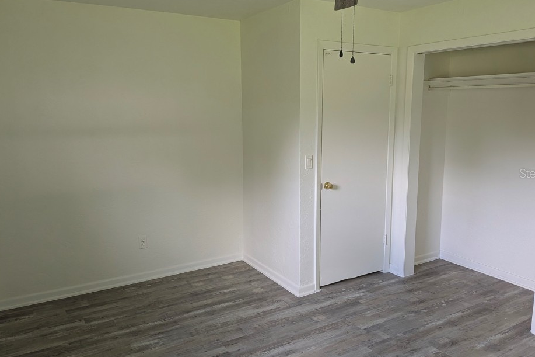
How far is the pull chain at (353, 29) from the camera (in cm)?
204.0
